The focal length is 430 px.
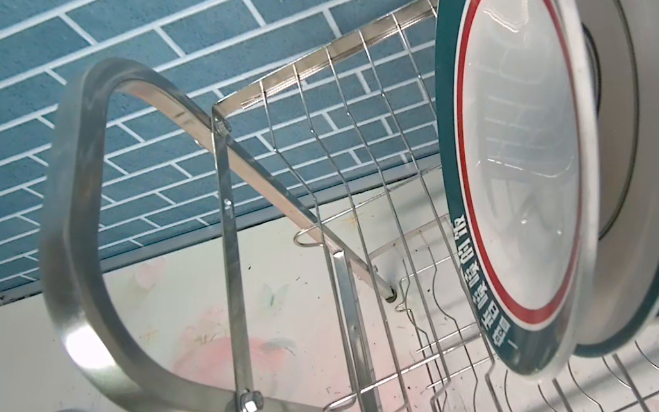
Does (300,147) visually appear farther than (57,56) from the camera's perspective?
Yes

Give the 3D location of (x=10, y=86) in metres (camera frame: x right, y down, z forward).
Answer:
(-0.303, -0.111, 0.506)

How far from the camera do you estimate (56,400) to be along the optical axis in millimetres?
713

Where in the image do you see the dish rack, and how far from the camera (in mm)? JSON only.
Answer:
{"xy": [83, 228], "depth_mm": 170}

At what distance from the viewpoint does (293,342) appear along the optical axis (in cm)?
58.4

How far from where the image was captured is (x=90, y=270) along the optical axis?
166mm

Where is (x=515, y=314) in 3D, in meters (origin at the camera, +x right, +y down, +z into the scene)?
(0.083, 0.045, 0.179)

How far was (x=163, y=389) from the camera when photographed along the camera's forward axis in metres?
0.17

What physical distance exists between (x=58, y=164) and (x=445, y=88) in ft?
0.59

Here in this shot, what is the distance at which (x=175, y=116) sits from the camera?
0.889 ft

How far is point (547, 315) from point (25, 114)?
0.57m

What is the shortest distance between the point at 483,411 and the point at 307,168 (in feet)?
1.28

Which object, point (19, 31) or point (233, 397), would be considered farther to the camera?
point (19, 31)

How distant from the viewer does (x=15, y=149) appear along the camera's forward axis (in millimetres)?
582

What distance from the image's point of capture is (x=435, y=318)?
0.51 m

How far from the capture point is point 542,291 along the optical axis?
0.16m

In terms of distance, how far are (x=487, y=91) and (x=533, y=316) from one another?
0.10 meters
